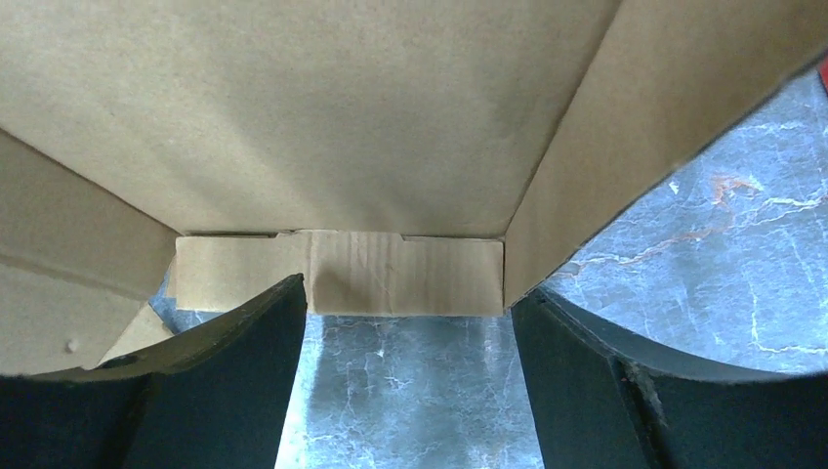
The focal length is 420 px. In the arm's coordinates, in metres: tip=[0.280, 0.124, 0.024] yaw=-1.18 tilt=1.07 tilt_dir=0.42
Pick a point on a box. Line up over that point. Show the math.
Box: at (392, 147)
Where the gripper would land: (408, 284)
Offset right in the picture ≈ -0.001 m
Offset up in the picture ≈ 0.027 m
Picture right, in the arm's axes = (cos(yaw), sin(yaw)) = (cos(-1.18), sin(-1.18)) = (0.381, -0.925)
Picture up, in the arm's axes = (-sin(yaw), cos(yaw)) = (0.925, 0.381)
Move = offset right · picture right + offset up · picture up = -0.001 · (0.381, -0.925) + 0.027 · (0.925, 0.381) = (0.025, 0.011) m
Target = tip + move = (0.280, 0.124) + (0.025, 0.011) = (0.305, 0.135) m
Distance to move = √(0.025² + 0.011²) = 0.027 m
Lined up already (within 0.02 m)? 0.027 ≥ 0.02, so no
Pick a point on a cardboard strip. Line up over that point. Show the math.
Cardboard strip: at (378, 274)
Where the gripper would land: (408, 284)
Offset right in the picture ≈ -0.011 m
Offset up in the picture ≈ 0.004 m
Picture right, in the arm's axes = (cos(yaw), sin(yaw)) = (cos(-1.18), sin(-1.18)) = (0.381, -0.925)
Picture up, in the arm's axes = (-sin(yaw), cos(yaw)) = (0.925, 0.381)
Move = offset right · picture right + offset up · picture up = -0.011 · (0.381, -0.925) + 0.004 · (0.925, 0.381) = (0.000, 0.012) m
Target = tip + move = (0.280, 0.124) + (0.000, 0.012) = (0.280, 0.136) m
Distance to move = √(0.000² + 0.012²) = 0.012 m
Lined up already (within 0.02 m)? 0.012 < 0.02, so yes
